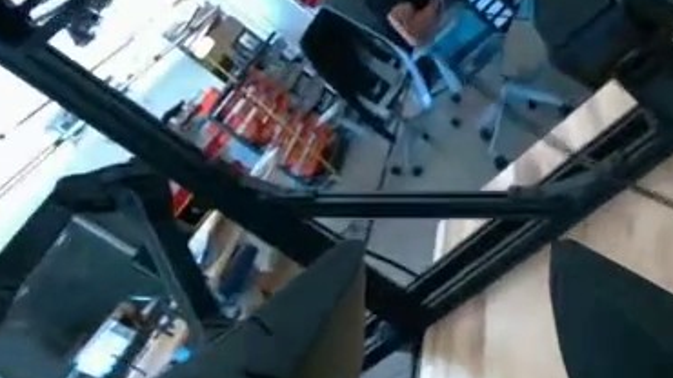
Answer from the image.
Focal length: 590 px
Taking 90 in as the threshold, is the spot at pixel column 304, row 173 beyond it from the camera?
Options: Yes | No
Yes

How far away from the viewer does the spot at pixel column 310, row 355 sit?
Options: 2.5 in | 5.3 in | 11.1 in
2.5 in

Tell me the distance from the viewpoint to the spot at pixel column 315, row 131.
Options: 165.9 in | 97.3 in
165.9 in

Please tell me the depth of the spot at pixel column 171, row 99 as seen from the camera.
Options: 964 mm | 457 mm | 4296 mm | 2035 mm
4296 mm

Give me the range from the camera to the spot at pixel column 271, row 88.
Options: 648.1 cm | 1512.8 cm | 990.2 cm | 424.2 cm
424.2 cm

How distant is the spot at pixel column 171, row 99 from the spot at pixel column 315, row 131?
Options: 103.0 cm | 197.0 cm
103.0 cm

